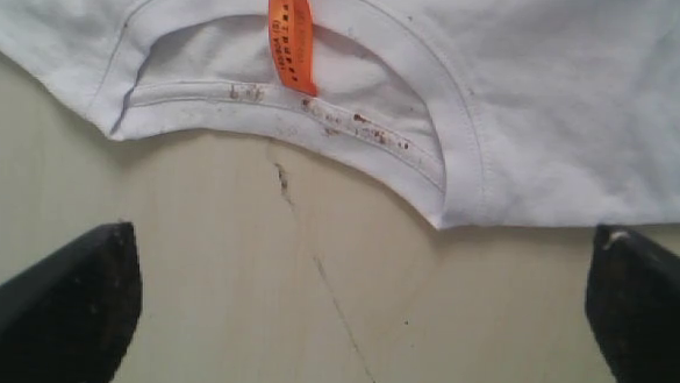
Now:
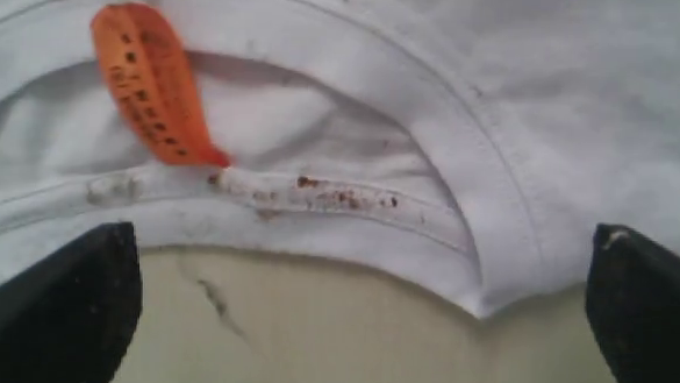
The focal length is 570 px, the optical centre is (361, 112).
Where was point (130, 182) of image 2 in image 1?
[257, 91]
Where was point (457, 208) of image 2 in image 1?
[442, 159]
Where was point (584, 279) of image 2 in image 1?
[506, 224]
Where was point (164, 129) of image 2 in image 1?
[290, 62]
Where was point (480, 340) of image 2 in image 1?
[435, 248]
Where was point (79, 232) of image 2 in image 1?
[217, 113]
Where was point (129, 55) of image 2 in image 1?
[285, 16]
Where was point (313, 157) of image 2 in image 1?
[366, 105]
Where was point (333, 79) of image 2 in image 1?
[390, 62]
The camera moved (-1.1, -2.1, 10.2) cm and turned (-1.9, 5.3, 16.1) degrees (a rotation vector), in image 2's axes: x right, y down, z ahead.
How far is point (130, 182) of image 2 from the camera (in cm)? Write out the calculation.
In image 1: (257, 91)
Lens distortion: small
Without the rotation = (257, 91) rotated by (1.9, -5.3, -16.1) degrees = (198, 109)
Disparity in y = 109 - 182 = -73 px
Pixels from centre = 109 - 112 = -3 px
Depth = (focal length · move down - pixels from centre · move ahead) / disparity = (570 · (-2.1) - (-3) · 10.2) / (-73) = (-1197 - (-30.6)) / (-73) = -1166.4 / (-73) = 16.0 cm
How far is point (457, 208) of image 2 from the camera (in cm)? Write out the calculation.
In image 1: (442, 159)
Lens distortion: small
Without the rotation = (442, 159) rotated by (1.9, -5.3, -16.1) degrees = (396, 123)
Disparity in y = 123 - 208 = -85 px
Pixels from centre = 123 - 112 = 11 px
Depth = (focal length · move down - pixels from centre · move ahead) / disparity = (570 · (-2.1) - 11 · 10.2) / (-85) = (-1197 - 112.2) / (-85) = -1309.2 / (-85) = 15.4 cm
